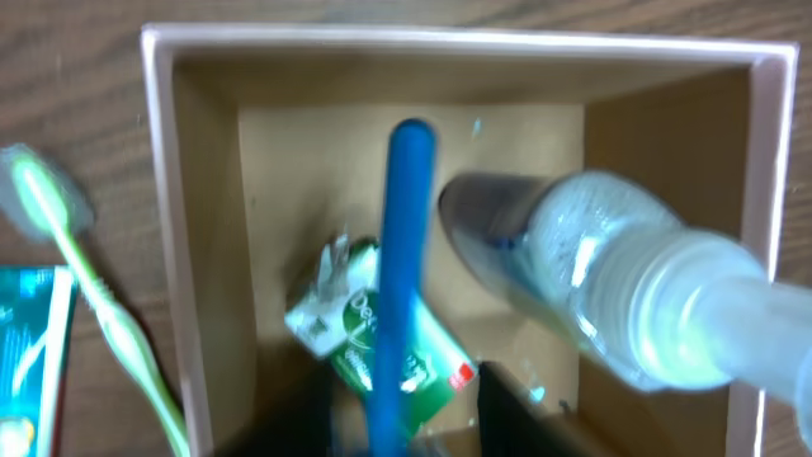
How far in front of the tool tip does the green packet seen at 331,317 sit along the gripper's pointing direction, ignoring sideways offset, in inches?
Counting only the direction the gripper points, the green packet seen at 331,317 is ahead of the jaw tips by 2.9 inches.
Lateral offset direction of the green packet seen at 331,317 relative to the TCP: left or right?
Measured against the claw, the green packet seen at 331,317 lies left.
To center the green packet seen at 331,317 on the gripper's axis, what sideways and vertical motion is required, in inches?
To center the green packet seen at 331,317 on the tool axis, the gripper moves 1.3 inches to the left and 1.6 inches down.
